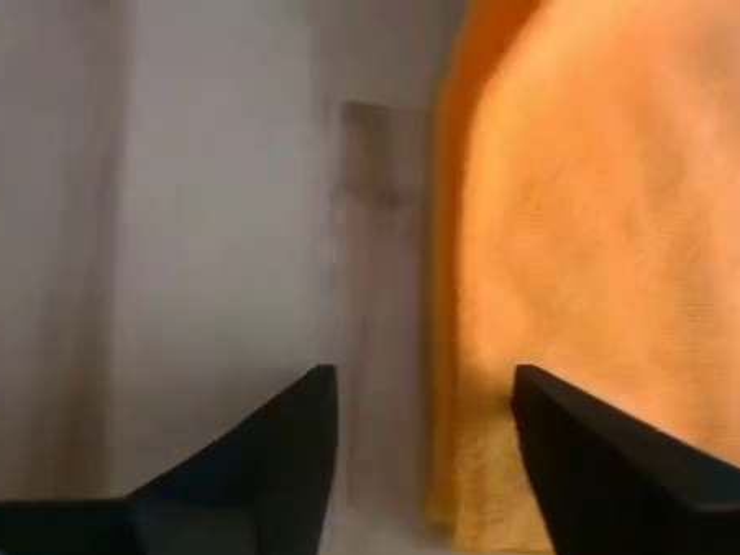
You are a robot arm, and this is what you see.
the yellow microfiber towel at (665, 196) side relative to gripper (left/right) - right
the yellow microfiber towel at (665, 196) vertical misalignment, end effector frame - up: 1.3 inches
the yellow microfiber towel at (665, 196) approach depth from the jaw tips - 1.6 inches
